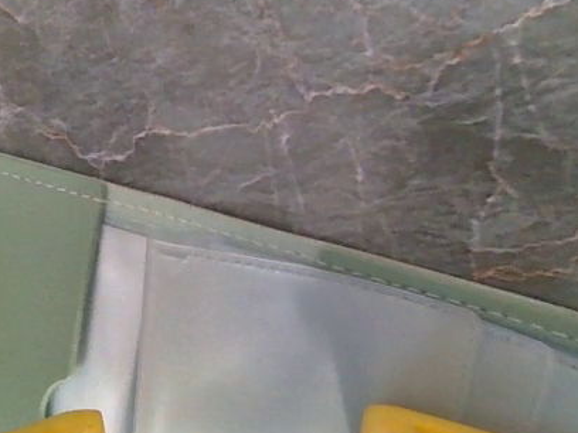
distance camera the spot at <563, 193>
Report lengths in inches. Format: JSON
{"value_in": 3.3}

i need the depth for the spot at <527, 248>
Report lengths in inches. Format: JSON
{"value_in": 3.4}

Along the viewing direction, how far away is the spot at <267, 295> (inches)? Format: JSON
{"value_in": 4.0}

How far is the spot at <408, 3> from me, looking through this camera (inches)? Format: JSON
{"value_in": 3.4}

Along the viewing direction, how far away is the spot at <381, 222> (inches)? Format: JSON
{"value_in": 3.7}

